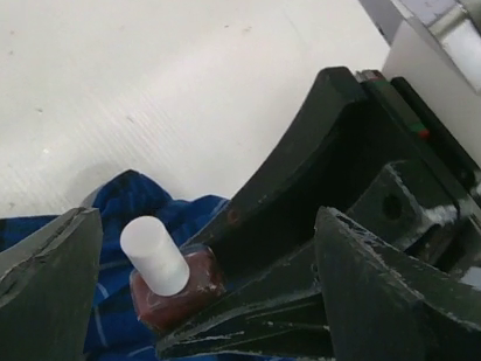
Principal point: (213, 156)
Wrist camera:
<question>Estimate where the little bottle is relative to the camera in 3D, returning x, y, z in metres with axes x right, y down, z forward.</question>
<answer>(-0.013, 0.043, 0.178)</answer>
